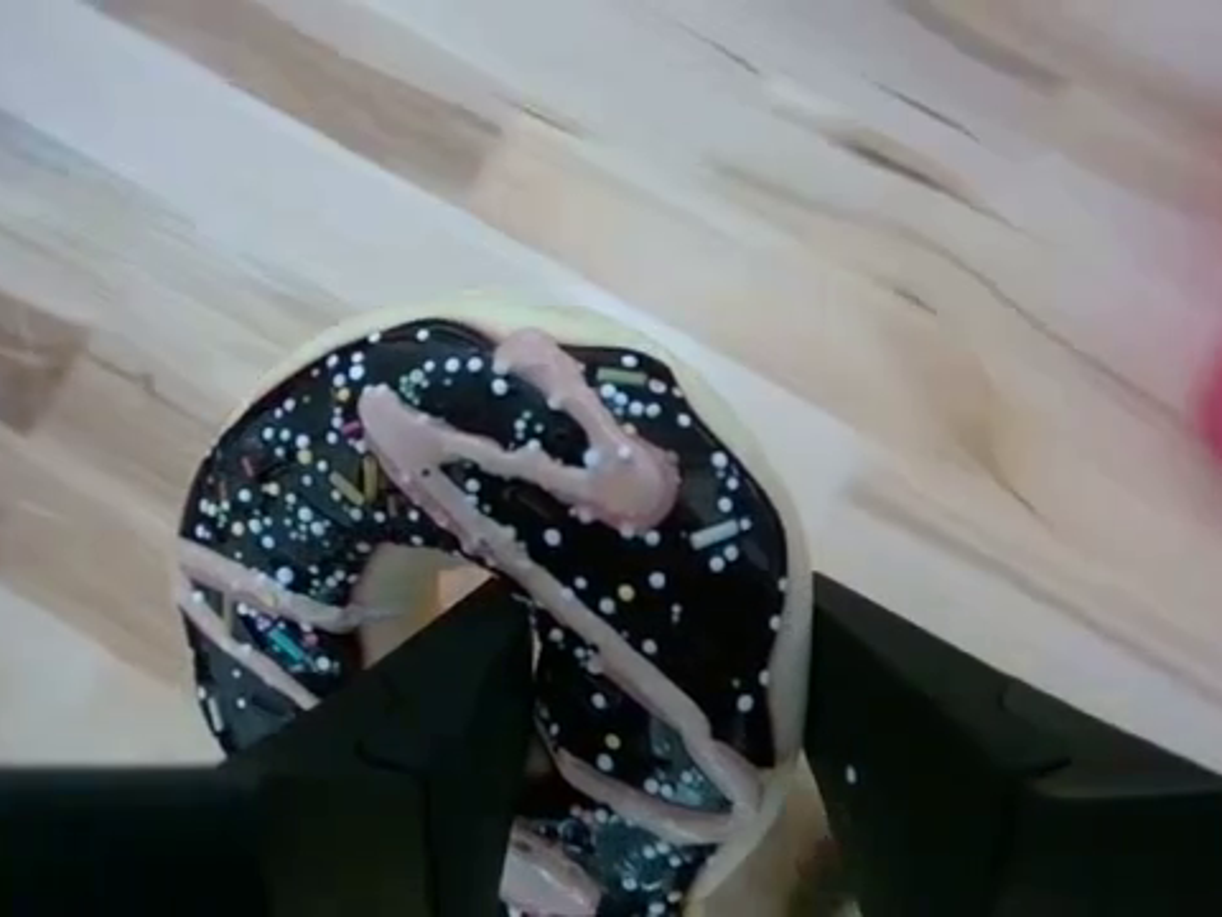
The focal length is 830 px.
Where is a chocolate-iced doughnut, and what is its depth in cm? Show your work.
Position in the image: (484, 431)
Edge pixels: (229, 427), (795, 750)
Span in pixels = sqrt((795 - 229)^2 + (750 - 427)^2) = 652 px
Physical span ≈ 7.9 cm
Depth = focal length * physical span / span in pixels = 830 * 7.9 / 652 = 10.1 cm
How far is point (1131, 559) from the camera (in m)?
0.257
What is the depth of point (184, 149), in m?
0.267
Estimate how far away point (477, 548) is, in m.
0.096
